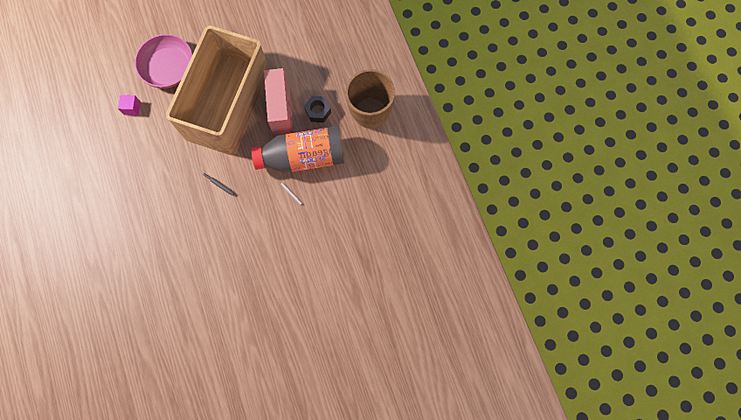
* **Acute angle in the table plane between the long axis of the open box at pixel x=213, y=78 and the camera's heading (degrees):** 22
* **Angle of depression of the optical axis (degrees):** 75
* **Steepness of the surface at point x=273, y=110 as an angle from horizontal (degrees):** 0
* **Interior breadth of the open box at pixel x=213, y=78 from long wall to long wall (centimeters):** 7.2
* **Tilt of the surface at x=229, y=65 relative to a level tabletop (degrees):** 0
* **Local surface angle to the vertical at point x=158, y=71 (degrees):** 90
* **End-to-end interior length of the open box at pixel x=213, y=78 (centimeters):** 13.4
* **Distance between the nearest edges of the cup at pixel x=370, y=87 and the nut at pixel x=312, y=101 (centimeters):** 2.7
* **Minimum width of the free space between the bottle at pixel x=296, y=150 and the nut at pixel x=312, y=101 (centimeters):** 2.1
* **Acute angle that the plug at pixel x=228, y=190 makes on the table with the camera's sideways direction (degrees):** 34
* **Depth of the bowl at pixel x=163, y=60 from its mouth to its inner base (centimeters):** 1.7
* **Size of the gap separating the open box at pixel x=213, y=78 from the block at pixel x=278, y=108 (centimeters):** 1.2
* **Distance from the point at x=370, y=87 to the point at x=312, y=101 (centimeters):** 8.3
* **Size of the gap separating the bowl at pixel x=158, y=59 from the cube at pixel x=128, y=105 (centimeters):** 2.3
